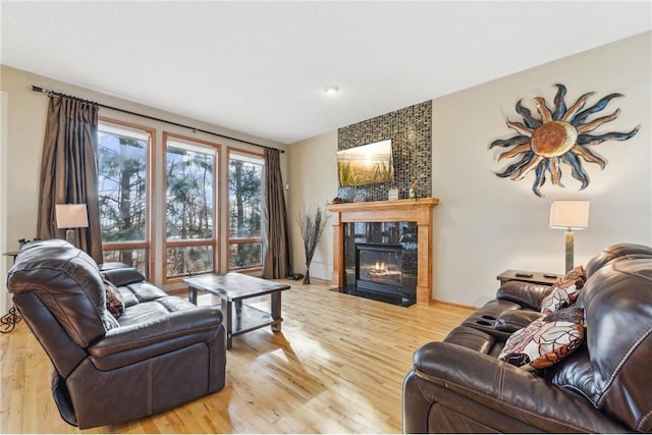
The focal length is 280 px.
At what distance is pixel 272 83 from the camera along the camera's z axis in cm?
333

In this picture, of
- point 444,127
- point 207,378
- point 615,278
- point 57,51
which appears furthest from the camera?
point 444,127

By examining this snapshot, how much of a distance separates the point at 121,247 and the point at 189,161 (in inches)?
63.5

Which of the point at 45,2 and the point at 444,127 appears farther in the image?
the point at 444,127

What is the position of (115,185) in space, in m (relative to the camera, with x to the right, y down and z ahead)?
(-2.88, -0.43, 3.84)

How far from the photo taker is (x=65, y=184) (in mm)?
3273

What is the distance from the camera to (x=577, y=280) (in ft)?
6.00

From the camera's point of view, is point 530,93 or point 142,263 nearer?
point 530,93

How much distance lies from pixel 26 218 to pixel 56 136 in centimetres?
99

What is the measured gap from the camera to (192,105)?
398 cm

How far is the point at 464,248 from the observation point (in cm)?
358

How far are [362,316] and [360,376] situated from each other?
51.0 inches

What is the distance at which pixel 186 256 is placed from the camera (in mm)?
4523

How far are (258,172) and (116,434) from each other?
15.0 ft

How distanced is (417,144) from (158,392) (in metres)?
3.89

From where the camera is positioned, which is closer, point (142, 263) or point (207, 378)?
point (207, 378)

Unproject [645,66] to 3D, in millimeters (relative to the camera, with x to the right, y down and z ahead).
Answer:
(2888, -1363, 2535)

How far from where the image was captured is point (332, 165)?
5141mm

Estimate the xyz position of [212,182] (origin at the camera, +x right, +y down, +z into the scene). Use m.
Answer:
(-1.96, -0.60, 4.83)

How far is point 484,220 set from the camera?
11.2 feet

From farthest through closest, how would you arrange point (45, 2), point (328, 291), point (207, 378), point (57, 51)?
1. point (328, 291)
2. point (57, 51)
3. point (45, 2)
4. point (207, 378)

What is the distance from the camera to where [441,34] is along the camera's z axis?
8.09 feet

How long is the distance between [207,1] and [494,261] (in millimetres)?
3817
